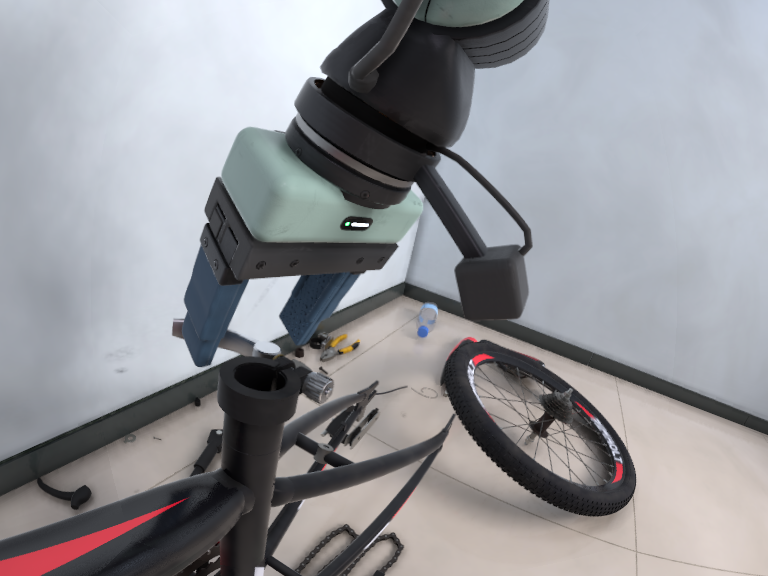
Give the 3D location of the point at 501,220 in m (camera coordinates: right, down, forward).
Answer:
(0.431, -0.247, 1.309)

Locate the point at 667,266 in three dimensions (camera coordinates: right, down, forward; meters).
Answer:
(0.994, -0.075, 1.047)

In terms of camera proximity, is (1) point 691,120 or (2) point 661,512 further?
(1) point 691,120

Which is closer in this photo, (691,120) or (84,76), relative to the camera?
(84,76)

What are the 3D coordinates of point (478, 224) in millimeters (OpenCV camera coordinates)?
(353, -237, 1353)

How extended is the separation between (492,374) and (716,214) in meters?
0.989

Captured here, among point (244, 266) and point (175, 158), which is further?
point (175, 158)

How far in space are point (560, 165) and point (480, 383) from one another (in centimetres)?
79.7

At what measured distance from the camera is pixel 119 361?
0.502m

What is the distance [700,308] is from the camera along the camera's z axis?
100.5cm

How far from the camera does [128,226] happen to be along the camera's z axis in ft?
1.496

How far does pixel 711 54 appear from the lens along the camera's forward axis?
30.51 inches

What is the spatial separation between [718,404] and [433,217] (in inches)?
55.15

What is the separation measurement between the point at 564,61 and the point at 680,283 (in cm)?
89.2

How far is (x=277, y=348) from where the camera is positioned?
214mm

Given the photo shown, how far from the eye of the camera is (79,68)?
0.971 ft

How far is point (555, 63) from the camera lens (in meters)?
1.078

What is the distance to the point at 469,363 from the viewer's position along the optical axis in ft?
2.580

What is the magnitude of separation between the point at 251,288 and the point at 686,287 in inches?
54.25

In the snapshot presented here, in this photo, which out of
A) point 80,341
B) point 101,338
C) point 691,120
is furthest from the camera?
point 691,120

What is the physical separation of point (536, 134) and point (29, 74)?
137.2 centimetres

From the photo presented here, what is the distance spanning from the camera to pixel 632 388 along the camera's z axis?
3.702ft

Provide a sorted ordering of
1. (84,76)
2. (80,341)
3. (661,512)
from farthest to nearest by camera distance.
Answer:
(661,512) > (80,341) > (84,76)
